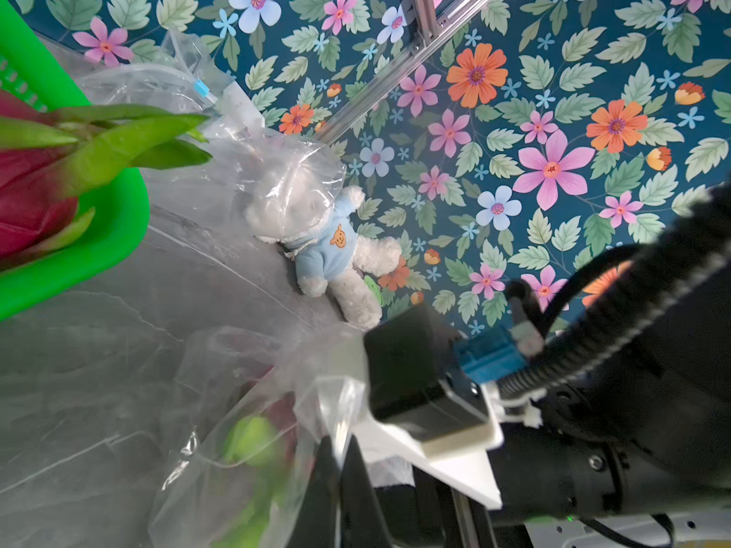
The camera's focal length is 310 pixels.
### Say which is more distant from the camera: pixel x=556, y=81 or pixel x=182, y=126. Use a full sentence.
Ranking pixel x=556, y=81 and pixel x=182, y=126 by depth, the farther comes out as pixel x=556, y=81.

### Could you check which is nearer to the camera, pixel x=587, y=448 or pixel x=111, y=405? Use a full sentence.
Checking pixel x=587, y=448 against pixel x=111, y=405, the one with less depth is pixel x=587, y=448.

### I'd like the distance from the camera to pixel x=564, y=154. Give it in cm. Use a full sentence.
The z-distance from the camera to pixel x=564, y=154 is 64.8 cm.

### In the actual world, pixel x=564, y=154 is how far from pixel x=556, y=81? Give it in cm. Use a full sentence.
The 3D distance between pixel x=564, y=154 and pixel x=556, y=81 comes to 13.4 cm.

### Say the depth of pixel x=381, y=262. Give it in cm. Use a full sentence.
Judging by eye, pixel x=381, y=262 is 60.4 cm from the camera.

